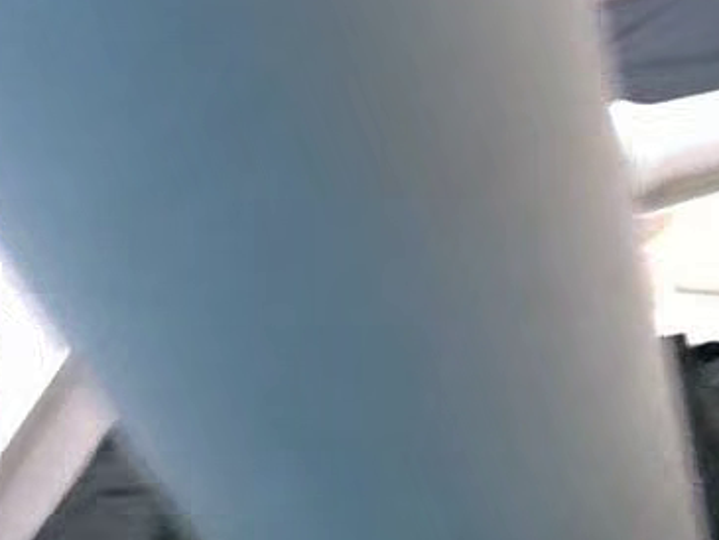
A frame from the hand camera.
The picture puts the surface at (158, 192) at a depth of 0.045m.
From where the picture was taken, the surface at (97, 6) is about 0.041m away.
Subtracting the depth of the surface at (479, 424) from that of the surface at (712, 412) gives 0.025m.
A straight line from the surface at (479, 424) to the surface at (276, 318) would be 0.015m long.
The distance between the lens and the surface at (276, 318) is 0.047m.
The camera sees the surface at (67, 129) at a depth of 0.045m.
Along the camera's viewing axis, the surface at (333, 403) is 0.049m out.
